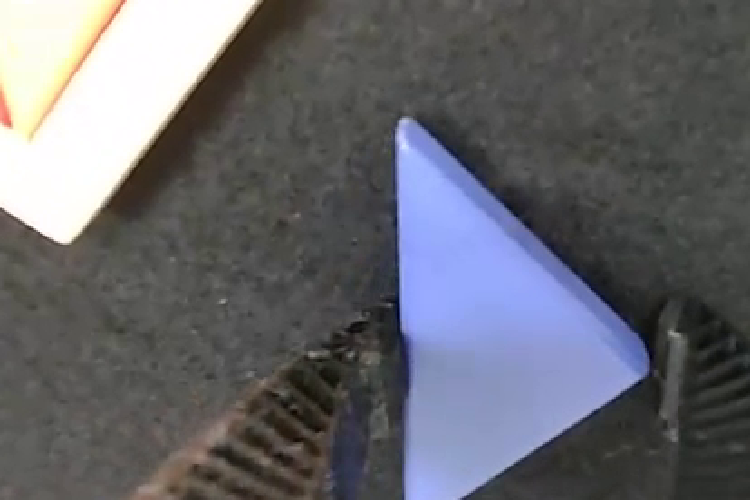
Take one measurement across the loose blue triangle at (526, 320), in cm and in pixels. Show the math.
Actual size ≈ 3.0 cm
Endpoints: (400, 323), (618, 318)
Size in pixels = √((618 − 400)² + (323 − 318)²) = 218 px
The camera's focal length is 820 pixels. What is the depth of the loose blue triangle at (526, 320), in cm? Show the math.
Distance from the camera = focal length × actual size / size in pixels = 820 × 3.0 / 218 = 11.3 cm
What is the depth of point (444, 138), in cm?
10.5
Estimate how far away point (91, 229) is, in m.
0.112
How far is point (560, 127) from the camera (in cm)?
10.4
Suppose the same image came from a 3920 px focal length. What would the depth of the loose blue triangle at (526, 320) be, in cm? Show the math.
Distance from the camera = focal length × actual size / size in pixels = 3920 × 3.0 / 218 = 53.9 cm
